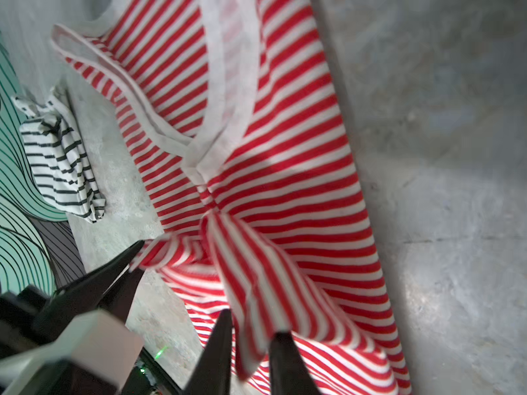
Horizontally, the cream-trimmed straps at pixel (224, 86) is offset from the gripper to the left.
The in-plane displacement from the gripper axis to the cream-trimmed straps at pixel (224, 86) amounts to 1 cm left and 8 cm up.
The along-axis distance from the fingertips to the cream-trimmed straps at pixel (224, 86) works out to 8 cm.
